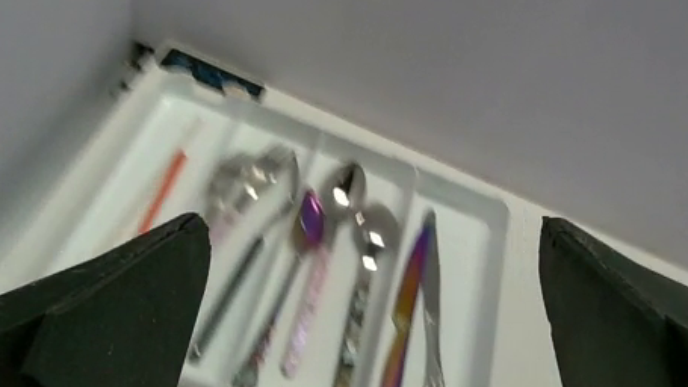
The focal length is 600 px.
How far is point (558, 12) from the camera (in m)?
0.51
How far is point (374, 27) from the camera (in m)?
0.56
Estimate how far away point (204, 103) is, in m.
0.59
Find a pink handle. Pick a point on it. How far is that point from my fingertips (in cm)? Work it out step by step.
Where the fingertips would meet: pixel (371, 228), depth ≈ 14.9 cm
Pink handle: pixel (321, 262), depth ≈ 53.4 cm
Forward = object depth - fingertip depth = 53.4 - 14.9 = 38.5 cm
Right of the fingertips ≈ -5.8 cm
Down from the fingertips ≈ 7.4 cm
Total distance = sqrt(forward^2 + right^2 + down^2) = sqrt(38.5^2 + (-5.8)^2 + 7.4^2) = 39.6 cm
